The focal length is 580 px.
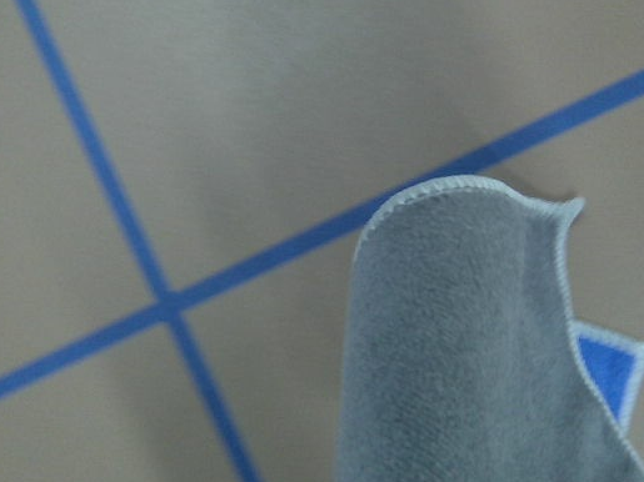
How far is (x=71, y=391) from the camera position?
29.6 cm

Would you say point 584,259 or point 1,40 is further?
point 1,40

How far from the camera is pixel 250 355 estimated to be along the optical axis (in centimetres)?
28.2

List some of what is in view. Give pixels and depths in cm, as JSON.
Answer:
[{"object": "towel", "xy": [475, 381], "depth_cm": 16.1}]

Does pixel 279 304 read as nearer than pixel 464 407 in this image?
No

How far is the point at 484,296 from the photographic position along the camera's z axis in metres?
0.169

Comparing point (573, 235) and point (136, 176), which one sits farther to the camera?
point (136, 176)

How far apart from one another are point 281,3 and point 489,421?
208 mm

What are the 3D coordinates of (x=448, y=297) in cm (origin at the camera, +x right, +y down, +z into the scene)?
(3.6, 1.6, 16.5)

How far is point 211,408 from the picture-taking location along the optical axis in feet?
0.937

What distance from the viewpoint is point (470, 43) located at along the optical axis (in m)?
0.262

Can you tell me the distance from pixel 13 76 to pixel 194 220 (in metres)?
0.119

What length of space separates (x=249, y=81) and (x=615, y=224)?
18.0 cm

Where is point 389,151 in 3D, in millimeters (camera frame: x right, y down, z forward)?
(31, -41, 269)

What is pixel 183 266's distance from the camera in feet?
0.935

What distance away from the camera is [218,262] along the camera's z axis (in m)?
0.282

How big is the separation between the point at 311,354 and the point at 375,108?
12.0cm

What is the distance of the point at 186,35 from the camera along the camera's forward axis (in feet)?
0.922
